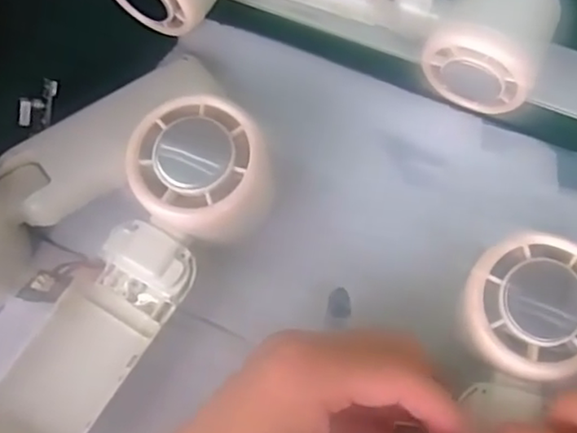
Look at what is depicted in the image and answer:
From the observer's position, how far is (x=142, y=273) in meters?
0.275

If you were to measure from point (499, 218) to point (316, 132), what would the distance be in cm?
9.8

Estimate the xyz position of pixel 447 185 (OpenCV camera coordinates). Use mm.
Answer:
(78, -15, 304)

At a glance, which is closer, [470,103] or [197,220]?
[197,220]

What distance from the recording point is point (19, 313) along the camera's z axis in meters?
0.309

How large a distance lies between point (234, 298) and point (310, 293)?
0.114 feet

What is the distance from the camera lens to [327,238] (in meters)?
0.303

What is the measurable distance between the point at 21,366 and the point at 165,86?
138mm

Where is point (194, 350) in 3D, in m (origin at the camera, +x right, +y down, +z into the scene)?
(-0.040, 0.058, 0.289)

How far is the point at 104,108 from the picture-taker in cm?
31.0

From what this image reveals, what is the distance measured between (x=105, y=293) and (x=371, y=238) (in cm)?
12.0

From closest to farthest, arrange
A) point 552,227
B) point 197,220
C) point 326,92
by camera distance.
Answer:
point 197,220 < point 552,227 < point 326,92

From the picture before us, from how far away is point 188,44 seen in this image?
0.347m

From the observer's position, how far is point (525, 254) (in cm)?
24.0

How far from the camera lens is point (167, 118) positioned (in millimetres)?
270

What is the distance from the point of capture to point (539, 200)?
297mm

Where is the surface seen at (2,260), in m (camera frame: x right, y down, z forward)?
(-0.125, 0.019, 0.302)

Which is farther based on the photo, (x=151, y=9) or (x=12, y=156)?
(x=151, y=9)

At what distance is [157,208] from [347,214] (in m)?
0.091

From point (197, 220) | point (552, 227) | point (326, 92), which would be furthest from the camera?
point (326, 92)

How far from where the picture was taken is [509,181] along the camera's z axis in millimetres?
302
